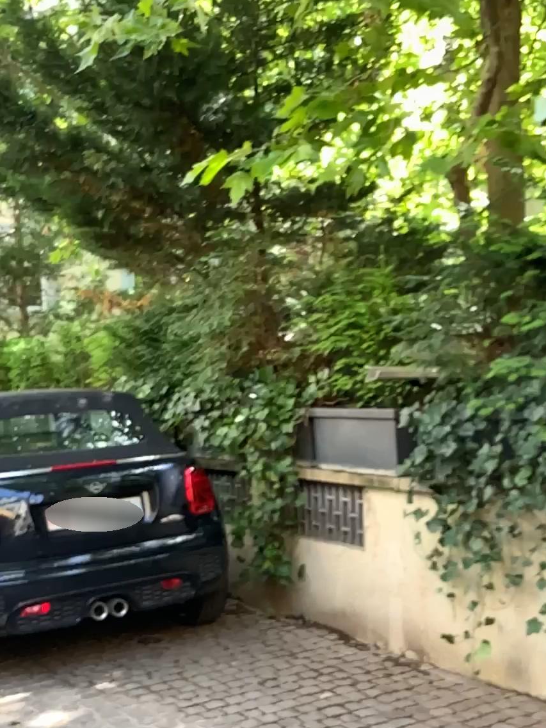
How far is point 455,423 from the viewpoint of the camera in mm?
4490

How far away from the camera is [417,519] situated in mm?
4637

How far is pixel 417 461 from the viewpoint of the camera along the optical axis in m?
4.61

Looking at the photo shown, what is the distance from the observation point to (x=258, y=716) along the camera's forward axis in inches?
167
